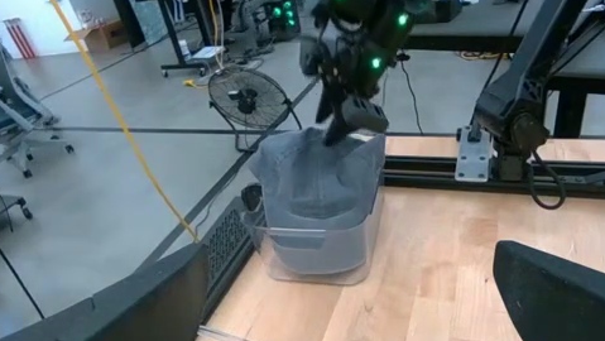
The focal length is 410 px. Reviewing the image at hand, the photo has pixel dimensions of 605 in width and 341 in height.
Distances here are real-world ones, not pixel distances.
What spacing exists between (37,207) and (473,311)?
9.509ft

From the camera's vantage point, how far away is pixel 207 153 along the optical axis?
285.8 centimetres

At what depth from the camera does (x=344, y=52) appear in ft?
1.559

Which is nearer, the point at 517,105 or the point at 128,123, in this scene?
the point at 517,105

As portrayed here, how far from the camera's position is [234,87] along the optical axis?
2636 mm

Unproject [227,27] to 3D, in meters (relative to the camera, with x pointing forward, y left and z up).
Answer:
(4.888, 0.877, 1.690)

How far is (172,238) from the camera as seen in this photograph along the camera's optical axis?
2.106 meters

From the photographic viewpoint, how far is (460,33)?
969mm

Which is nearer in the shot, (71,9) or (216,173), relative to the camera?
(216,173)

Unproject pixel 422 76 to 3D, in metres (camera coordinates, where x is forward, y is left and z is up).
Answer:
(3.259, -0.956, 0.747)

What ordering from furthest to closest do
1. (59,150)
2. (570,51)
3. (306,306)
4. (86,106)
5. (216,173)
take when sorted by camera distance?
(86,106), (59,150), (216,173), (570,51), (306,306)

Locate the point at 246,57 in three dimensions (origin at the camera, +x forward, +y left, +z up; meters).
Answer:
(4.666, 0.624, 1.273)

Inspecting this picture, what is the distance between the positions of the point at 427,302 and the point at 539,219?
0.230 m

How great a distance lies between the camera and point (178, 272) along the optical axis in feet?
0.292

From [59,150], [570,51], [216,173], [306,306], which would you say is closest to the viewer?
[306,306]

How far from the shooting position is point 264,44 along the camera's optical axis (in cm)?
489.8

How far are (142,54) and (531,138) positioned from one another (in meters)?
5.710

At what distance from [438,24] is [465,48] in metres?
0.104

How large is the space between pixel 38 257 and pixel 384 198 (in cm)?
218.6

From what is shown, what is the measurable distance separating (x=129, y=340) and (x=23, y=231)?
2876 millimetres

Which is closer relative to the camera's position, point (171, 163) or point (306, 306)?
point (306, 306)

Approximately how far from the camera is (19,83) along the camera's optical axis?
10.142 ft

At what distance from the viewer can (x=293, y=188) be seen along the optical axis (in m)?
0.554
